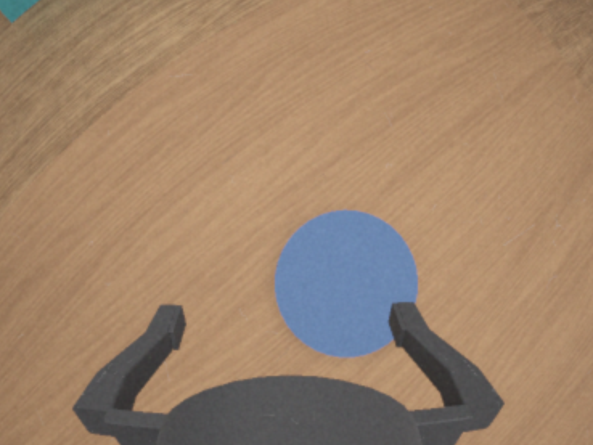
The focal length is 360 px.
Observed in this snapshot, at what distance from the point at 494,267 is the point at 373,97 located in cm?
15.8

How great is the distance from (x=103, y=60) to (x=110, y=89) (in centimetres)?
15.4

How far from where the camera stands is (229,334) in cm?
22.5

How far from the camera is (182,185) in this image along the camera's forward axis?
9.42 inches

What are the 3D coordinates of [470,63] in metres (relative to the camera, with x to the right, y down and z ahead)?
(0.152, -0.147, 0.281)

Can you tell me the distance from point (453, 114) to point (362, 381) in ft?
0.71

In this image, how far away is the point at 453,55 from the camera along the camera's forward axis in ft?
0.92

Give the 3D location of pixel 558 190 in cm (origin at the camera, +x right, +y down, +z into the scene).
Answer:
(23.4, -3.9, 26.9)

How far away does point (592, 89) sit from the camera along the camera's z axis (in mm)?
1415

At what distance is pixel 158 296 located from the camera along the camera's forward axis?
0.23 m

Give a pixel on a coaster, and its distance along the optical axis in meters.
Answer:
(344, 281), 0.233 meters

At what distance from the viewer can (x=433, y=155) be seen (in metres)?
0.26

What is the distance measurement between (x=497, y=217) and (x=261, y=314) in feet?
0.64

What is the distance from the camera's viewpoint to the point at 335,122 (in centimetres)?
25.6

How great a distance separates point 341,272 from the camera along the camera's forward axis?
23.4 cm
